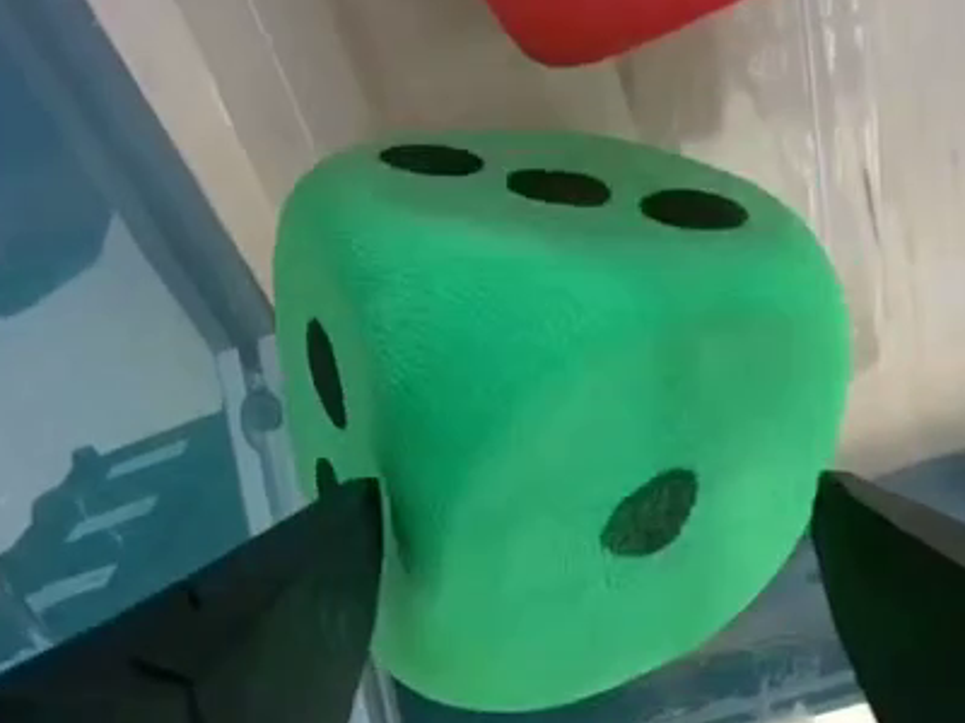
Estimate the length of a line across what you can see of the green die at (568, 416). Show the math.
Real span ≈ 10.0 cm
Edges: (548, 133), (588, 695)
Span in the image = sqrt((588 - 548)^2 + (695 - 133)^2) = 563 px
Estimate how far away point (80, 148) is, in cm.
17.2
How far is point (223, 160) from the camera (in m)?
0.175
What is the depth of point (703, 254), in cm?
10.6
